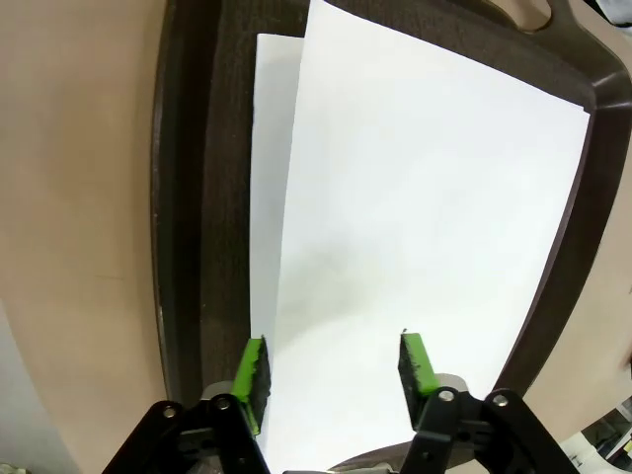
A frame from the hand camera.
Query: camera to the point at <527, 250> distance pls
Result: 22.3 cm.
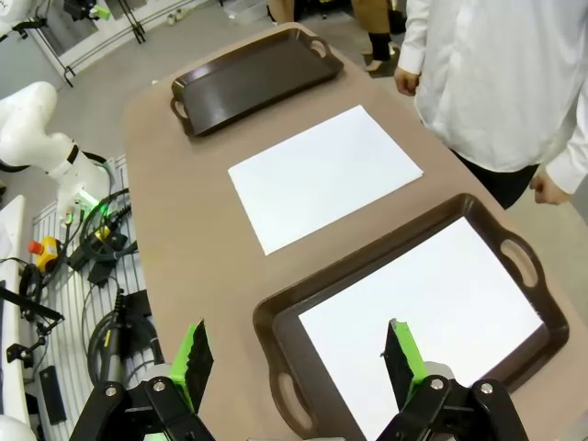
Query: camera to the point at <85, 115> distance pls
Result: 261.3 cm.
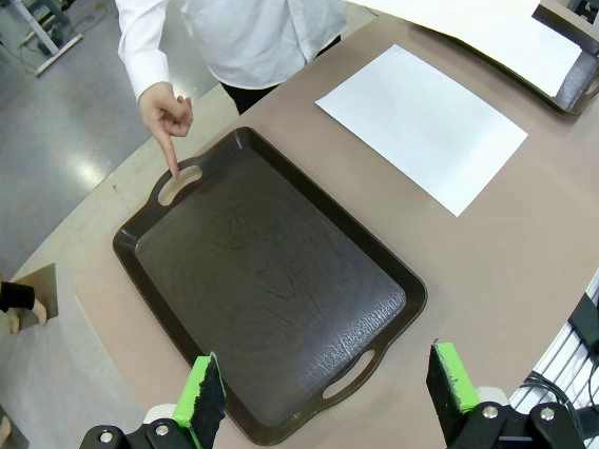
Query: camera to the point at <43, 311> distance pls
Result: 146.8 cm.
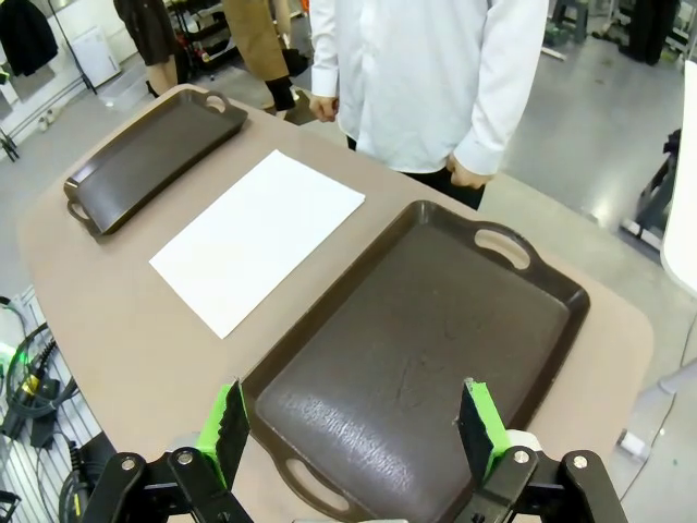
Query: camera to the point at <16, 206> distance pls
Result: 221.0 cm.
